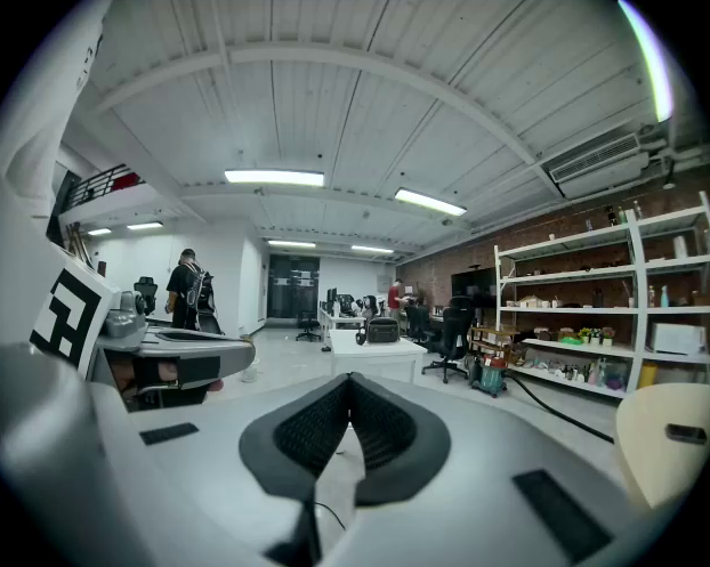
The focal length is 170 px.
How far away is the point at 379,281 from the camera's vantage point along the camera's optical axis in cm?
547.3

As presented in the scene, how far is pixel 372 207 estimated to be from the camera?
9.073 feet

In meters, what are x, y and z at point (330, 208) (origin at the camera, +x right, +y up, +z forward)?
(-0.478, 1.484, 3.210)

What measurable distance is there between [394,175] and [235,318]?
3.835m

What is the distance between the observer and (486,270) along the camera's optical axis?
2689mm

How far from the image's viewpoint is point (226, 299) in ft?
9.861

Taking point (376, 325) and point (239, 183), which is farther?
point (239, 183)

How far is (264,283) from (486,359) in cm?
534.1

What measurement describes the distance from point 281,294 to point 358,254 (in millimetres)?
2631

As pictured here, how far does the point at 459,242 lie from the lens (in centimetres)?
363.8

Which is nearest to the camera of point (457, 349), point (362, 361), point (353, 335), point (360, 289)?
point (362, 361)

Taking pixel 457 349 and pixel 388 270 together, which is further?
pixel 388 270

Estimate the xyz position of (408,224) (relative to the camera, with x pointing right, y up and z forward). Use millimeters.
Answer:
(1201, 1351, 3703)

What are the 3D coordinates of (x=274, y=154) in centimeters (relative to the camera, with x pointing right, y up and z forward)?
(-98.3, 160.6, 173.3)

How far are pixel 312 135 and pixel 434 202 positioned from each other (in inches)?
69.21

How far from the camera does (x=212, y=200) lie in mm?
2495

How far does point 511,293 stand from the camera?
91.75 inches

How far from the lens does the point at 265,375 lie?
1942mm

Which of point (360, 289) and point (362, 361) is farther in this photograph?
point (360, 289)

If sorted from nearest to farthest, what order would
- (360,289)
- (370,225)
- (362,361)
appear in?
1. (362,361)
2. (370,225)
3. (360,289)

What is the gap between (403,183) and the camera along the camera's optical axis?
2.331 metres

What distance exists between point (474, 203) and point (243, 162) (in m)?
3.621

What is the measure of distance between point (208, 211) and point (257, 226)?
4.040 ft
